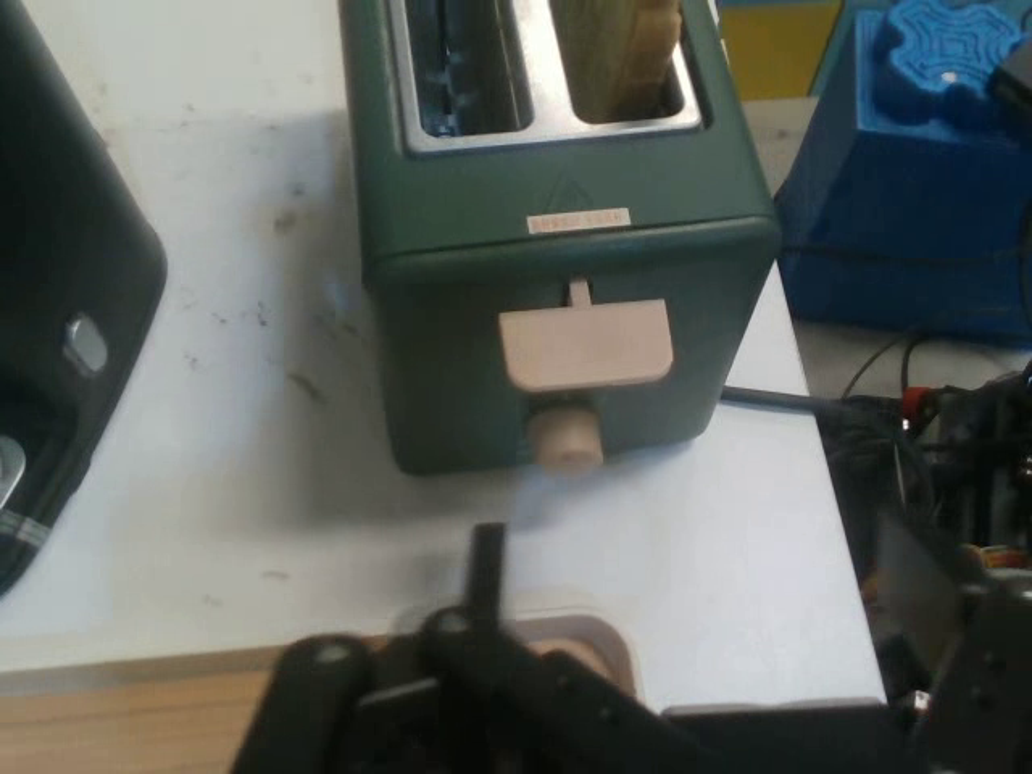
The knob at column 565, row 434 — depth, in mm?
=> 353
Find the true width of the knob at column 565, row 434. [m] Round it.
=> 0.03
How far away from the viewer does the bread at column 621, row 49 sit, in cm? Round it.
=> 32
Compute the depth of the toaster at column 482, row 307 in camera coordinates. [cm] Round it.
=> 30
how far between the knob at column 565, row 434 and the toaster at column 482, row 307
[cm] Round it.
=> 7
